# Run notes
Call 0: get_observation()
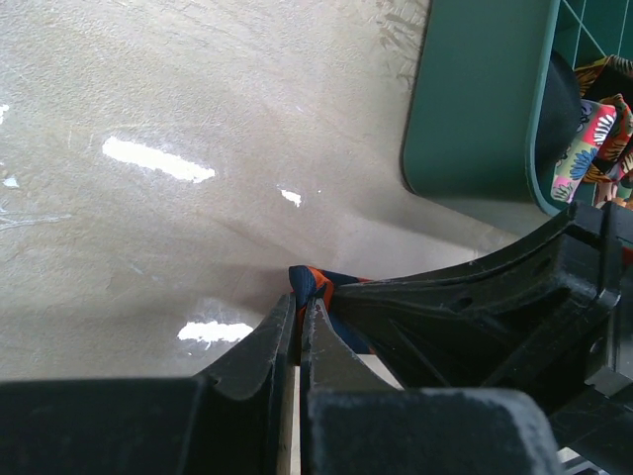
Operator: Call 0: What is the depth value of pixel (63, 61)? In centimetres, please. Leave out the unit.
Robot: 13.3
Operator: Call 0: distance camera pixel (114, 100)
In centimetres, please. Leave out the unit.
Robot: 14.3
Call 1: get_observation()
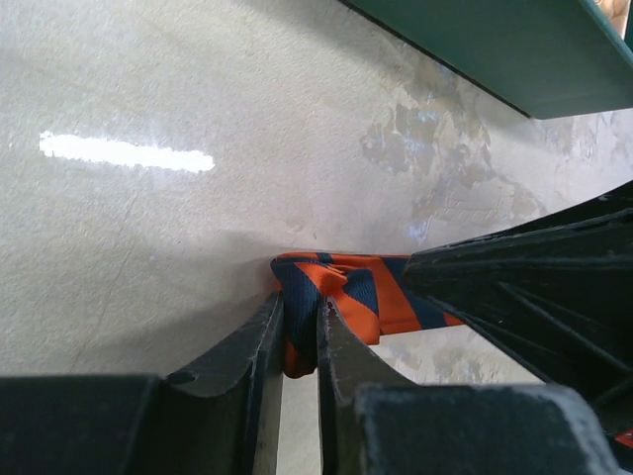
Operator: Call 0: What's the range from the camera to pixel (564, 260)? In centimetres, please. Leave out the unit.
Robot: 11.1
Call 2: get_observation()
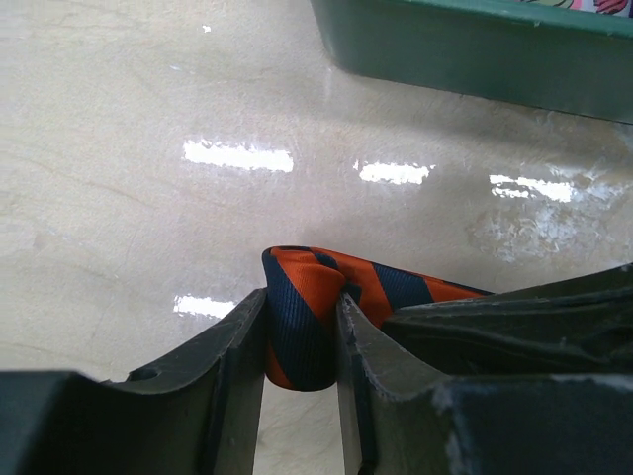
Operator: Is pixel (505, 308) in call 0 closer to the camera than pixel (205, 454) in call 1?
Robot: No.
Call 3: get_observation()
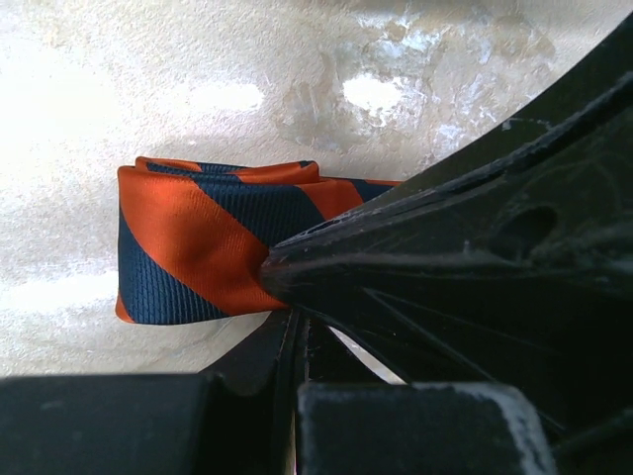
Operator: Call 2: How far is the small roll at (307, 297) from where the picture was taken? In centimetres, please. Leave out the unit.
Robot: 12.5
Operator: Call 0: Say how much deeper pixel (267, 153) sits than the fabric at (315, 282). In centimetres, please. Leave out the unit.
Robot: 3.3
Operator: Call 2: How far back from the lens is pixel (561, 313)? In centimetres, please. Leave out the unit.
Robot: 8.7
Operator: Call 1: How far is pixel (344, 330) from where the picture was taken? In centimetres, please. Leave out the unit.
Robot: 10.5
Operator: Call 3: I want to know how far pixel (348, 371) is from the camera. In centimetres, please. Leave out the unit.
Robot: 7.8
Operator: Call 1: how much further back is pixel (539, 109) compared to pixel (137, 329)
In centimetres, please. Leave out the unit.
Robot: 15.1
